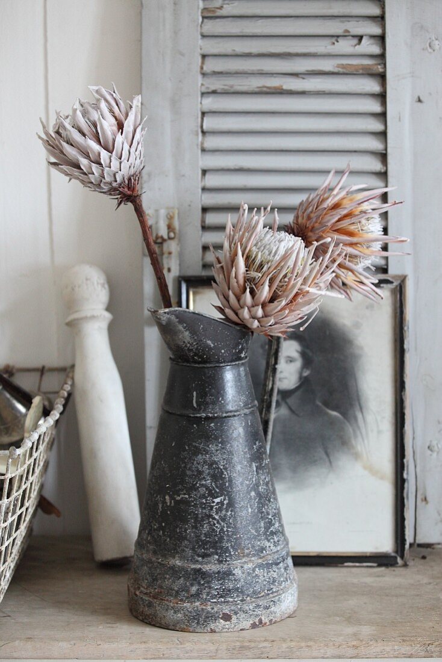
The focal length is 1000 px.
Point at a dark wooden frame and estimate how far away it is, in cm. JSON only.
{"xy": [401, 424], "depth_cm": 129.4}
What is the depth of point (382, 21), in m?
1.304
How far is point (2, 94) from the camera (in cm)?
136.3
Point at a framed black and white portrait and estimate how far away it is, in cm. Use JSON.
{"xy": [335, 425], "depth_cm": 130.0}
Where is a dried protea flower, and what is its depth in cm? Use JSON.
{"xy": [106, 154], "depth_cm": 105.4}
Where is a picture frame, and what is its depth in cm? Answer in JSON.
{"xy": [383, 405], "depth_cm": 129.7}
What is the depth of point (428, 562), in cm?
128.8
